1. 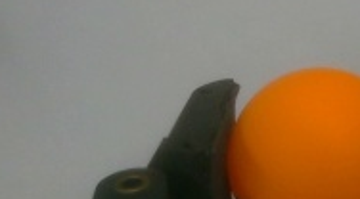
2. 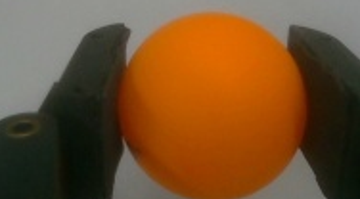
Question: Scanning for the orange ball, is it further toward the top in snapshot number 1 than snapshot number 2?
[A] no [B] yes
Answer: [A] no

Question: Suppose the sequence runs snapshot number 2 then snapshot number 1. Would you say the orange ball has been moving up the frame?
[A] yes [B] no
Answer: [B] no

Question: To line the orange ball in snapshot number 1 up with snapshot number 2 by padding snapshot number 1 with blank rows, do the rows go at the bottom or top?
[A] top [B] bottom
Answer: [B] bottom

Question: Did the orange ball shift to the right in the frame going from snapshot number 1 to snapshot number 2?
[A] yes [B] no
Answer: [B] no

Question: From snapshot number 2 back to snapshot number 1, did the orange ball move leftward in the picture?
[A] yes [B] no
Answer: [B] no

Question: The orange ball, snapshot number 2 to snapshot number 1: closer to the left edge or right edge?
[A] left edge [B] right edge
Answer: [B] right edge

